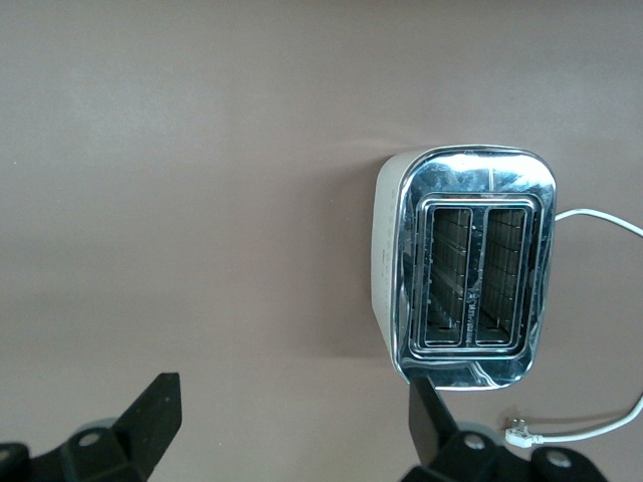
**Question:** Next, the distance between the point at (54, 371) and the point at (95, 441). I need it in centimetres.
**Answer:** My estimate is 61.1 centimetres.

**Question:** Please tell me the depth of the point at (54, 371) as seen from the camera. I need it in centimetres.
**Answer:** Maybe 58.6 centimetres.

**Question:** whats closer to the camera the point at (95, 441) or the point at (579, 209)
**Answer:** I'd say the point at (95, 441).

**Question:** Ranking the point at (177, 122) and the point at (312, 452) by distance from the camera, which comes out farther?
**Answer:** The point at (312, 452), I'd say.

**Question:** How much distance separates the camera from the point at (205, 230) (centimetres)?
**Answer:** Maybe 54.7 centimetres.

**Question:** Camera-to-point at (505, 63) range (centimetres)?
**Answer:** Looks like 50.8 centimetres.

